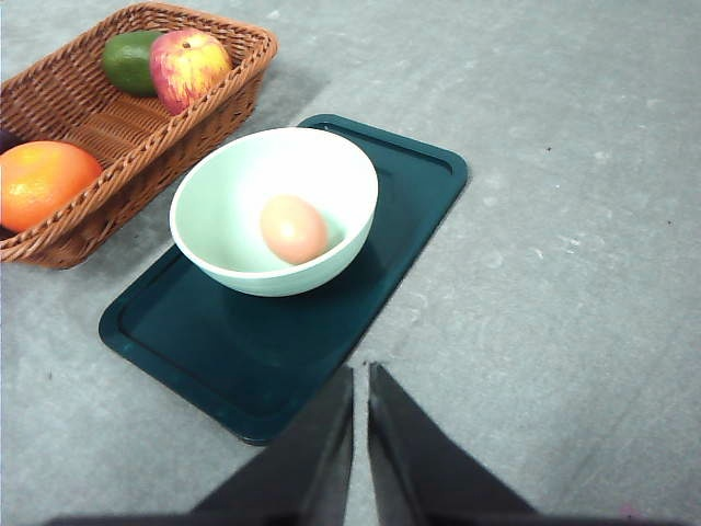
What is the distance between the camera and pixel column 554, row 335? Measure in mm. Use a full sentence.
The distance from the camera to pixel column 554, row 335 comes out to 307 mm.
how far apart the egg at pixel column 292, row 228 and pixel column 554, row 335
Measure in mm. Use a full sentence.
The segment joining the egg at pixel column 292, row 228 and pixel column 554, row 335 has a length of 180 mm.
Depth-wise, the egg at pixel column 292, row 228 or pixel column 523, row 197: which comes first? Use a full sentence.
In the depth comparison of the egg at pixel column 292, row 228 and pixel column 523, row 197, the closer one is the egg at pixel column 292, row 228.
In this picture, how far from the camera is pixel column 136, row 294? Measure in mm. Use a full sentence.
The range from the camera to pixel column 136, row 294 is 349 mm.
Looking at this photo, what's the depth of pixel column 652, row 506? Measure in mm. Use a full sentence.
The depth of pixel column 652, row 506 is 247 mm.
